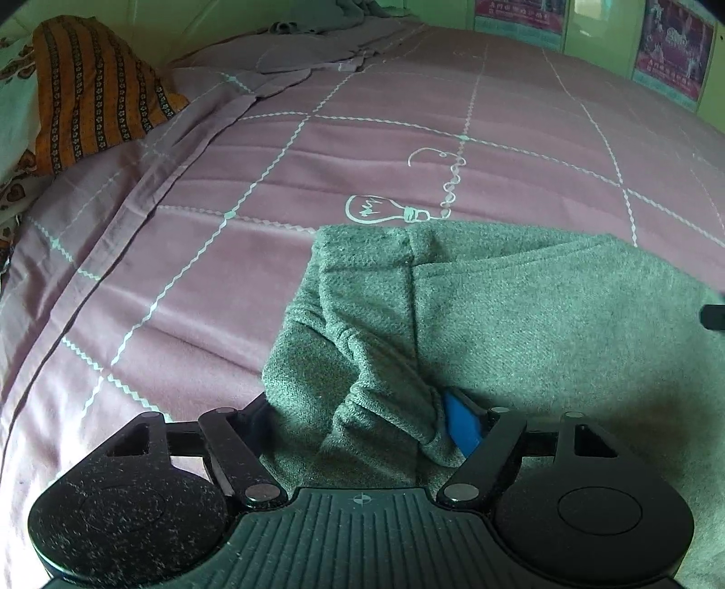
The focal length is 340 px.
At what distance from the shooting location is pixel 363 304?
140mm

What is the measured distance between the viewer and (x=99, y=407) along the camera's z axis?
13.7 cm

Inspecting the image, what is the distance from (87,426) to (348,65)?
0.47 meters

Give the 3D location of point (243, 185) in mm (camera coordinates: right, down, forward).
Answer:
(-94, -98, 238)

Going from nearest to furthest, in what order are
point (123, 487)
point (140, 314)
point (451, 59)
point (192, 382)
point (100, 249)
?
point (123, 487)
point (192, 382)
point (140, 314)
point (100, 249)
point (451, 59)

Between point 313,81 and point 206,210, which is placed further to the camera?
point 313,81

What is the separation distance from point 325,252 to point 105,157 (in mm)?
288

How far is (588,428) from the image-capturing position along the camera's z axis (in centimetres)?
7.9

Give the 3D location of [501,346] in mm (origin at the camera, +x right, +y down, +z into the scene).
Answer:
(58, 15, 134)

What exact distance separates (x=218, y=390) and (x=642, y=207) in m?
0.32

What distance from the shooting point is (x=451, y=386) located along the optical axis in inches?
5.10

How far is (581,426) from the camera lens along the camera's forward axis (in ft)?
0.27

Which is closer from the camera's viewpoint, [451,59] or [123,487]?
[123,487]

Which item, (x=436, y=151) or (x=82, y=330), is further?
(x=436, y=151)

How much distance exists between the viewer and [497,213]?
0.645ft

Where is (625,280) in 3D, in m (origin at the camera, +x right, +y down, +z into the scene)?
(0.138, -0.016, 0.138)

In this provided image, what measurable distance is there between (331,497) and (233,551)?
0.078 ft

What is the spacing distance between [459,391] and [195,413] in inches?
4.59

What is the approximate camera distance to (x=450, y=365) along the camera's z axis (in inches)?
5.27

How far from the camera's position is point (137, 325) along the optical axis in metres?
0.17

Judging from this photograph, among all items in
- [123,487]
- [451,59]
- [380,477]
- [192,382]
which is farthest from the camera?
[451,59]

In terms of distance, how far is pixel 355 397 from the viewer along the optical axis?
11.4 centimetres
